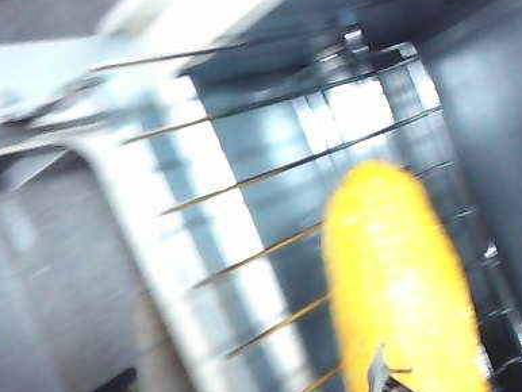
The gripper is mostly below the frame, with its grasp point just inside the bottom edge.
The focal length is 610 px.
For the next grasp on the corn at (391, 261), shift left or shift right?
Right
Would moving the gripper 9.9 centimeters in its pointing direction leave it still before the corn? Reply YES or NO.
NO
